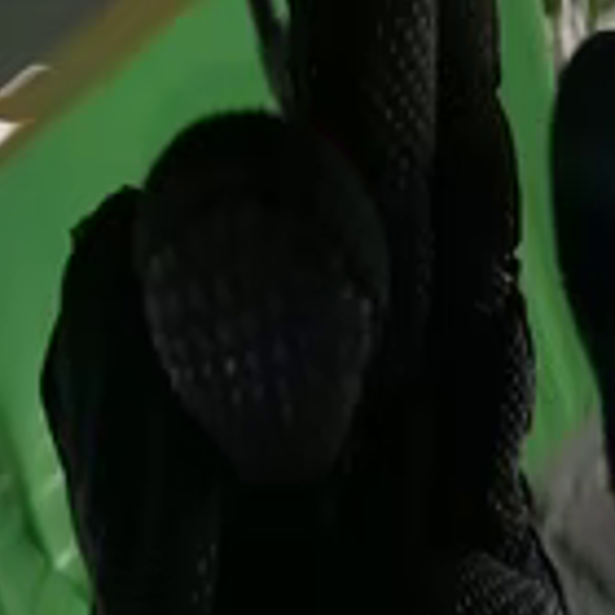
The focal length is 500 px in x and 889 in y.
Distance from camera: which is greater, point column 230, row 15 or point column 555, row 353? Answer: point column 555, row 353
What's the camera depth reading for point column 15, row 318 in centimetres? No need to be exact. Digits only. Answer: 119
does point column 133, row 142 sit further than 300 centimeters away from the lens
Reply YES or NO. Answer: NO
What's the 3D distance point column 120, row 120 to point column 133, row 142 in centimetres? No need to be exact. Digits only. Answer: 4
